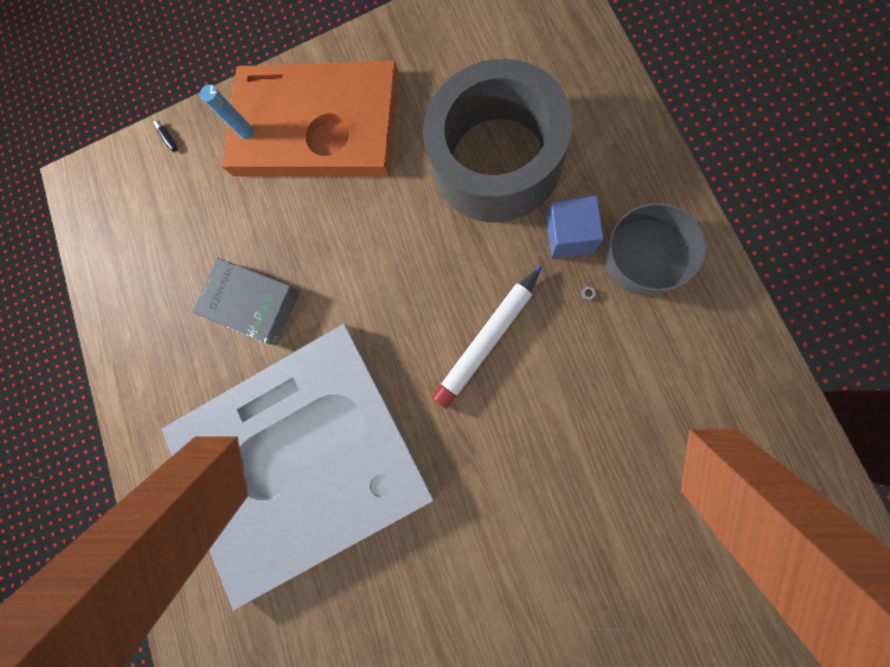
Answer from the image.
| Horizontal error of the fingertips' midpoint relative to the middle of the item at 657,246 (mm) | 172 |
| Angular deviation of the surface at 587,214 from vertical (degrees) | 90 |
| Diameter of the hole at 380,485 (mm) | 16 |
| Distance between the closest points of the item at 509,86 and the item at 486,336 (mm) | 46 |
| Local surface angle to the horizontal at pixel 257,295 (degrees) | 0 |
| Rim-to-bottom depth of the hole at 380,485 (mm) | 3 |
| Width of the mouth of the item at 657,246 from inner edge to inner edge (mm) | 62 |
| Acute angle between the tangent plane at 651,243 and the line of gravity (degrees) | 90 |
